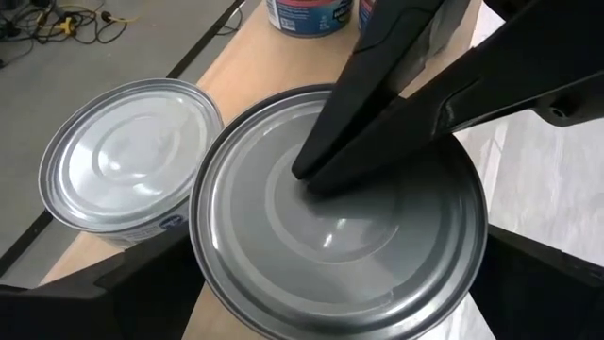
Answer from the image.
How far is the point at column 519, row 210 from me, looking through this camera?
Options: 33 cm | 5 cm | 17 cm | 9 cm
33 cm
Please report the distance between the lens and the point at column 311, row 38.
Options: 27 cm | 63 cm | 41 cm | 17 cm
27 cm
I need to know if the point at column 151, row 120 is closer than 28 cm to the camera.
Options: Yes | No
Yes
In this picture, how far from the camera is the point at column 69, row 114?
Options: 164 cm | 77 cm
164 cm
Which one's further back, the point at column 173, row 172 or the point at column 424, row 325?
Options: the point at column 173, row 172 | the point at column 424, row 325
the point at column 173, row 172
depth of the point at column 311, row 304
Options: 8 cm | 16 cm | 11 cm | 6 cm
8 cm
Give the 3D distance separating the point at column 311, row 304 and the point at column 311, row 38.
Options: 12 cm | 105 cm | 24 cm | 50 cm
24 cm
